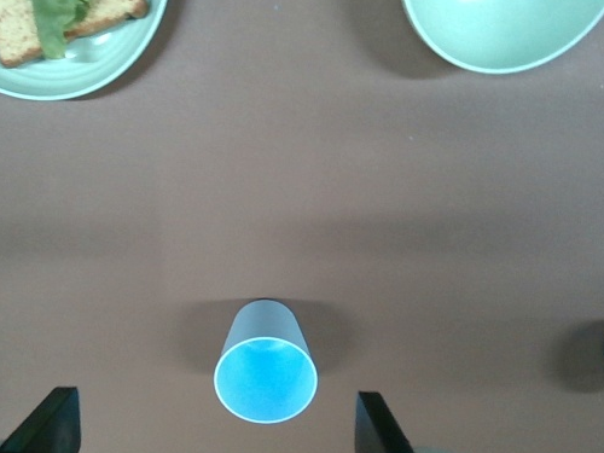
The horizontal offset in the image from the tool tip to the blue cup seen at (266, 378) is 2.6 cm to the right.
As shown by the wrist cam, the gripper reaches the pale green bowl seen at (494, 7) in aim by moving up.
Only counting the approach direction, the blue cup seen at (266, 378) is forward of the fingertip plane by 23.2 cm.
